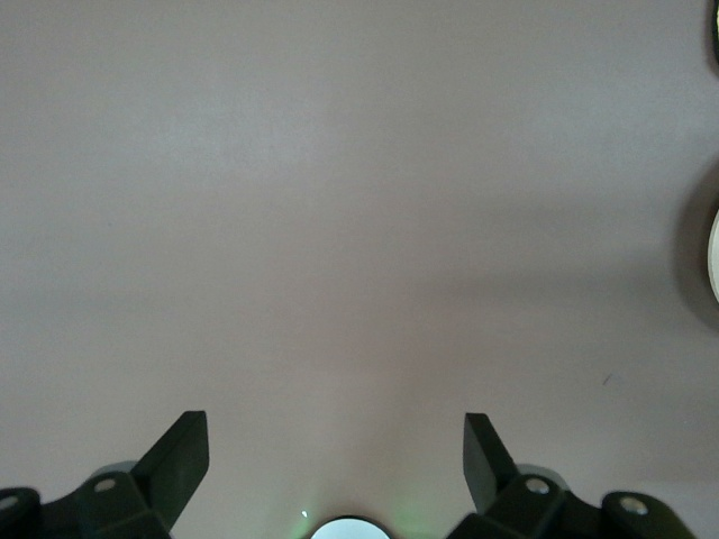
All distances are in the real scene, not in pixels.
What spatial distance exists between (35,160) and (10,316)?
0.245m

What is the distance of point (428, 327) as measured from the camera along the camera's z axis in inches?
24.68

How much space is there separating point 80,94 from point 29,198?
16.7 centimetres

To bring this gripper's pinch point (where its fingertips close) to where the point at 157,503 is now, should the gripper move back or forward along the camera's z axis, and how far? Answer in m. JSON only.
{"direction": "back", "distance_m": 0.047}

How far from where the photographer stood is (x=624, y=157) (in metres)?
0.558

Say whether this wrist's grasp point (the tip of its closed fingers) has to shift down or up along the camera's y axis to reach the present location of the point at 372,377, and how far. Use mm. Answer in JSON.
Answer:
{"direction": "down", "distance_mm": 92}

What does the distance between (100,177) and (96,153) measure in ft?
0.109

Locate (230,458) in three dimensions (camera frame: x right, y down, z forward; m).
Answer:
(-0.214, 0.298, 0.700)

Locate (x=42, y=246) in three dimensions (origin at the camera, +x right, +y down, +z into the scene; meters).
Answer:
(-0.468, -0.041, 0.629)

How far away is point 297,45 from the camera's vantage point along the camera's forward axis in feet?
1.788

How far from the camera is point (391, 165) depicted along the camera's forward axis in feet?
1.879

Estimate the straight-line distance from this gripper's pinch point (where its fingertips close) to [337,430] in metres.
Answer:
0.544

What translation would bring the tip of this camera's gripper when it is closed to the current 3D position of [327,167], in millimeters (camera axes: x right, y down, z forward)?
(-37, -204, 414)

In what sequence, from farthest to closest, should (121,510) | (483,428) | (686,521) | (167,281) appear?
1. (686,521)
2. (167,281)
3. (483,428)
4. (121,510)

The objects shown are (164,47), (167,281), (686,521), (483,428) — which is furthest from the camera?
(686,521)

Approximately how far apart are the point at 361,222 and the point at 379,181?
6.0 centimetres

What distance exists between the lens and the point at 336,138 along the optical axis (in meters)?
0.568

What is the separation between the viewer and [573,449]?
66.4 centimetres

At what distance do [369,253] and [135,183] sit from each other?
1.108ft

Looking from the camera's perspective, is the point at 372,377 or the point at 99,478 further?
the point at 372,377

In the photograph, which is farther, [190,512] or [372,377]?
[190,512]

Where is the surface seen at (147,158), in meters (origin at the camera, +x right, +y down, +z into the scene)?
(-0.294, -0.158, 0.590)

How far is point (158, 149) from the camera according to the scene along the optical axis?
1.925 feet

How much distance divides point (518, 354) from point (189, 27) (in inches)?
24.59

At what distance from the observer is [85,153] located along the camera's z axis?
23.35 inches

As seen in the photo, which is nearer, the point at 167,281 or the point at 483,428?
the point at 483,428

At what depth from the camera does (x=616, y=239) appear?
584 mm
